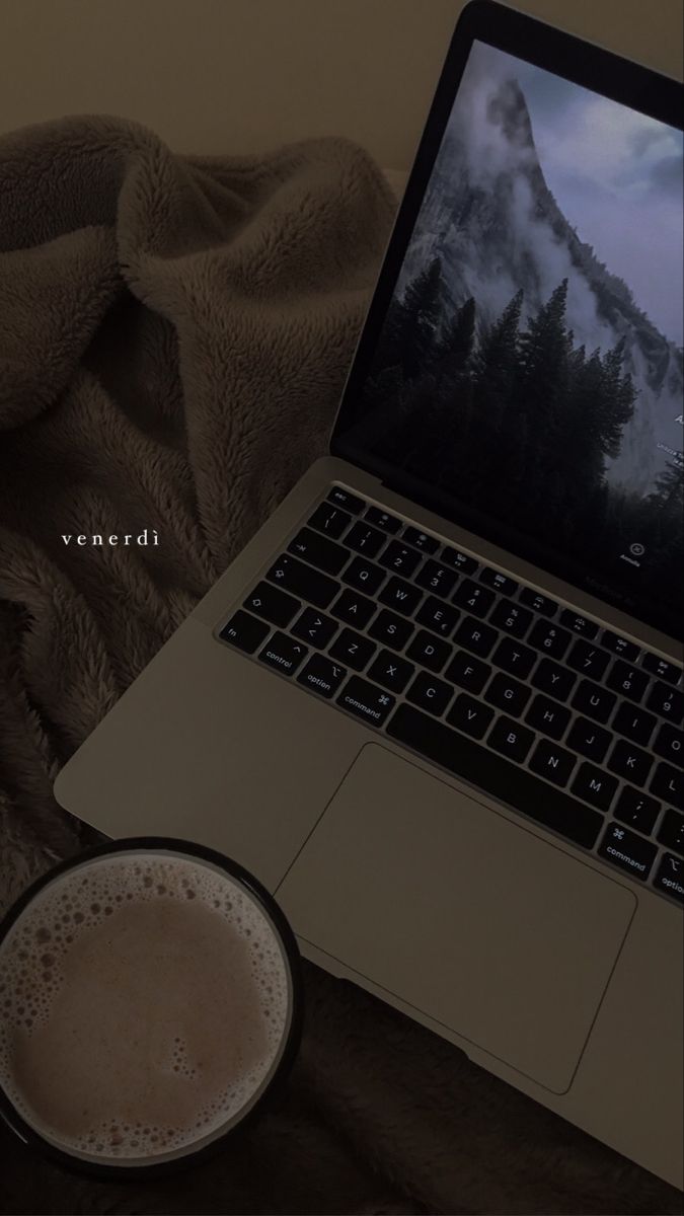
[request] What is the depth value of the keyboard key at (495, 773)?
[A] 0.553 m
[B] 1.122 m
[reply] [A]
